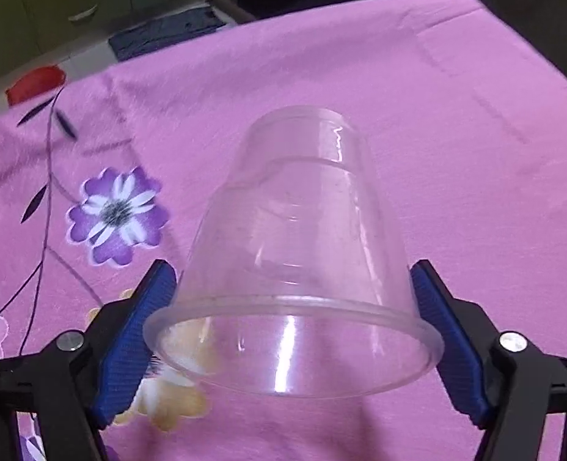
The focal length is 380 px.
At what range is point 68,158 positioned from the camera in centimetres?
21.4

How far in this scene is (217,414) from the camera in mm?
158

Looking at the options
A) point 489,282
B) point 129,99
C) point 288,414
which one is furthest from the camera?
point 129,99

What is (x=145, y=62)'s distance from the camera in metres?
0.24

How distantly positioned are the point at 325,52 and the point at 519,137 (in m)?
0.17

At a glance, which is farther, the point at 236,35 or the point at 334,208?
the point at 236,35

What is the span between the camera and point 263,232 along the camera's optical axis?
0.275 ft

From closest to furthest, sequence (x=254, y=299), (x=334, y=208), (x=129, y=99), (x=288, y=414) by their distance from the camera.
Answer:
(x=254, y=299)
(x=334, y=208)
(x=288, y=414)
(x=129, y=99)

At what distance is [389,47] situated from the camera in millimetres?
287

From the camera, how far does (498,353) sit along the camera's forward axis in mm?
70

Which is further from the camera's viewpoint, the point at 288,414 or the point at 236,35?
the point at 236,35

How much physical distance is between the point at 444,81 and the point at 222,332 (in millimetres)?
268

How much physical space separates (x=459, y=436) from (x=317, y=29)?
0.30 metres

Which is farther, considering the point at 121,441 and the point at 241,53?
the point at 241,53

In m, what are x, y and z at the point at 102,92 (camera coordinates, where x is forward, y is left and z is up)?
(0.226, 0.127, 0.091)

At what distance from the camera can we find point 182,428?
0.15 metres

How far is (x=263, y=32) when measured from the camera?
26.6 centimetres

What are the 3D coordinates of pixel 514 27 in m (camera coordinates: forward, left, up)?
(0.646, -0.534, 0.440)

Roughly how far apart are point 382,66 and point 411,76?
0.03 metres

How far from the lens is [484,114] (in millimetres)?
262

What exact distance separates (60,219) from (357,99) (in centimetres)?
21.7

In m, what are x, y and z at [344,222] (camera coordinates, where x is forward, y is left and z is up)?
(0.089, -0.014, 0.002)

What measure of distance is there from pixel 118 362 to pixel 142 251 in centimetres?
12.8
